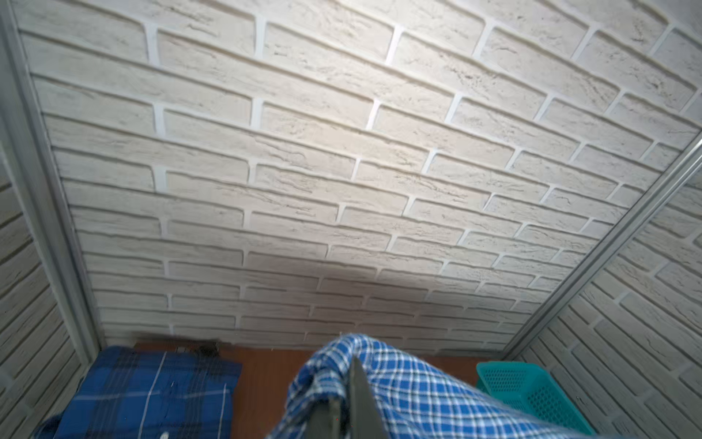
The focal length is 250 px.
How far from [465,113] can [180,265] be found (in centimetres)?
62.0

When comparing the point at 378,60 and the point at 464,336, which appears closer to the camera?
the point at 378,60

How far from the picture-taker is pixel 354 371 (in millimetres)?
81

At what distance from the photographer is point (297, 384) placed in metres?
0.086

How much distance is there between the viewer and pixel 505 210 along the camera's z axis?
1.876 feet

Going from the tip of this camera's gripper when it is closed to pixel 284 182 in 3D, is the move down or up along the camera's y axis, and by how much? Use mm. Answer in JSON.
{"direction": "up", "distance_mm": 126}

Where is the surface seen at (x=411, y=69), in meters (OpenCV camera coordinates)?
(0.105, -0.235, 0.394)

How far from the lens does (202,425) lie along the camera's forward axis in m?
0.438

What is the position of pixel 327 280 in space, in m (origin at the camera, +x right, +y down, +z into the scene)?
(-0.046, 0.122, 0.599)

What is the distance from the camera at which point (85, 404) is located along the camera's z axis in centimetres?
38.5

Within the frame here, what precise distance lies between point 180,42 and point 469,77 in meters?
0.439

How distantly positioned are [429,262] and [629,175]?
49.0cm

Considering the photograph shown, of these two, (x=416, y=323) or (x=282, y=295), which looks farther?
(x=416, y=323)

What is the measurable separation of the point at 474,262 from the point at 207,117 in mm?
659

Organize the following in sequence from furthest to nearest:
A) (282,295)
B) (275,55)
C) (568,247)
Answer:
(568,247)
(282,295)
(275,55)

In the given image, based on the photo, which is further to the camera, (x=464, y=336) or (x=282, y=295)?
(x=464, y=336)

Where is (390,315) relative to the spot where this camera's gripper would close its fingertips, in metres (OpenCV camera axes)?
(0.128, 0.188, 0.608)

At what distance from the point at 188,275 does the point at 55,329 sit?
226 millimetres

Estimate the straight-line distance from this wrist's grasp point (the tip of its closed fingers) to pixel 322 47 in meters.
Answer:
0.400

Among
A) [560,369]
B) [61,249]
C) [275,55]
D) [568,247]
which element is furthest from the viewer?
[560,369]

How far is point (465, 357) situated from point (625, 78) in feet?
2.584

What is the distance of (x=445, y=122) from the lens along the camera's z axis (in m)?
0.446

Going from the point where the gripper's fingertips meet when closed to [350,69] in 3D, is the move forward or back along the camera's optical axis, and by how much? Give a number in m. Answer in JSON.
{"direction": "forward", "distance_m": 0.286}

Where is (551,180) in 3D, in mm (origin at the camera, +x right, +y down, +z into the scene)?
(457, -95, 545)

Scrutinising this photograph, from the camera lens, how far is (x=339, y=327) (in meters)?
0.695

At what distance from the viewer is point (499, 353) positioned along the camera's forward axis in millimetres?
896

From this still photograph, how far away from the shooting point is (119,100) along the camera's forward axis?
1.158ft
